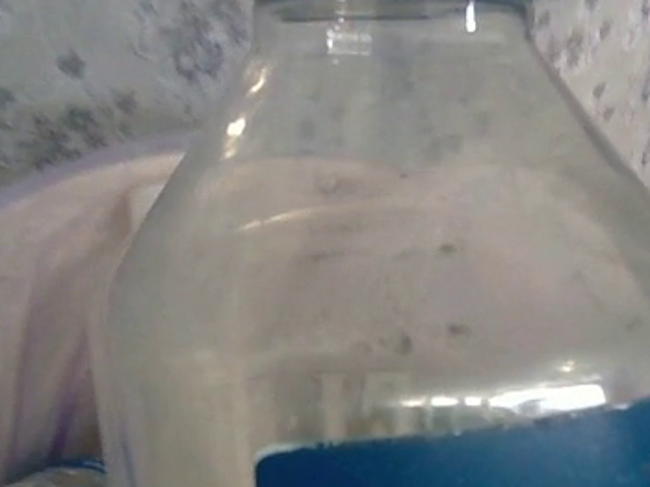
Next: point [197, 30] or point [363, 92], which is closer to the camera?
point [363, 92]
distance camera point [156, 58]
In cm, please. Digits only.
35.0
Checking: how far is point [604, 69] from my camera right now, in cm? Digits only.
48.6
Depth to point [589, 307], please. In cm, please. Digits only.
5.3
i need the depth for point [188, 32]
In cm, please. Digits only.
34.7
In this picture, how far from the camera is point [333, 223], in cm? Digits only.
5.8
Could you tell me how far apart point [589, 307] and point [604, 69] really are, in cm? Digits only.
48.2
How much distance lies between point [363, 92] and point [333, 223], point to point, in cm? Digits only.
1.3
